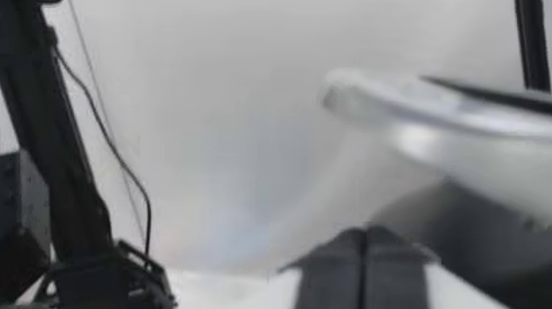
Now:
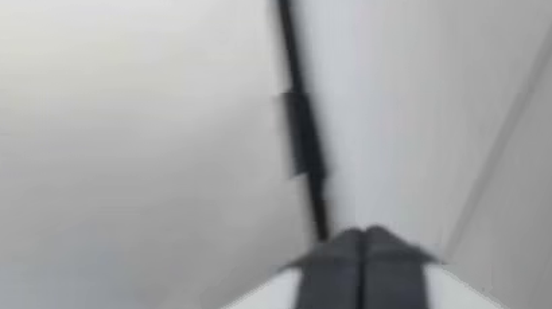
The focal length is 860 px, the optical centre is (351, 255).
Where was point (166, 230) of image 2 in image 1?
[362, 41]
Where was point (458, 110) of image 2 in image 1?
out of view
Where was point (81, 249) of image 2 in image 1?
[274, 61]
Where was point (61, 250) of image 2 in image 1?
[253, 62]
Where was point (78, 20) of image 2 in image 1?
out of view
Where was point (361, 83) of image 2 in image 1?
out of view
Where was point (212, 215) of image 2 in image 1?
[412, 24]
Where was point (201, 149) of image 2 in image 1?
out of view
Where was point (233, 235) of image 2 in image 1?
[434, 48]
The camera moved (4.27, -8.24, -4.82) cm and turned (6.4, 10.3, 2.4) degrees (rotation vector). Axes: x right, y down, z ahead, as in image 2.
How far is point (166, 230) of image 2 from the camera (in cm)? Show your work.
Same point in image 1: (362, 41)
Lens distortion: small
Without the rotation = (362, 41) rotated by (-6.4, -10.3, -2.4) degrees = (200, 141)
Parallax in y = 141 - 230 = -89 px
Pixels from centre = 141 - 255 = -114 px
Depth = (focal length × move down - pixels from centre × move ahead) / parallax = (860 × (-8.24) - (-114) × (-4.82)) / (-89) = (-7086.4 - 549.48) / (-89) = -7635.88 / (-89) = 85.8 cm
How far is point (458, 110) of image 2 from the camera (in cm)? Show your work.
Same point in image 1: out of view, so can't triangulate
Depth by eye ≈ 55.6 cm
